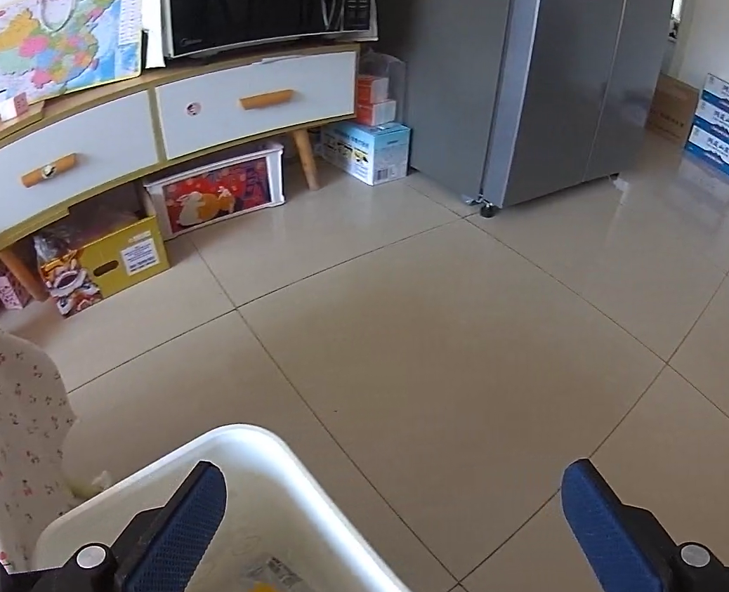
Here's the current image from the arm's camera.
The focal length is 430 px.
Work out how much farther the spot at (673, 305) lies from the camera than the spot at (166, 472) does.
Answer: 21.8 inches
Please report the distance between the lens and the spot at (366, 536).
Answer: 18.3 inches
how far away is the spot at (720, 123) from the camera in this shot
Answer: 68.5 inches
